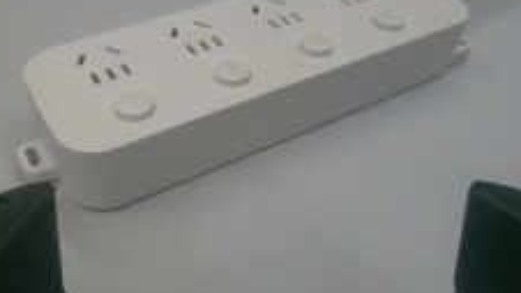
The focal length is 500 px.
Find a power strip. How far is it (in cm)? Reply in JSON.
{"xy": [167, 95], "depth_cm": 18.7}
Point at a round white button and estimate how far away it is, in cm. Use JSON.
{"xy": [137, 102], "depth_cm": 18.2}
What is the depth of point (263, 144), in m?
0.21
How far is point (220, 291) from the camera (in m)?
0.17
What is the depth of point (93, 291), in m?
0.17
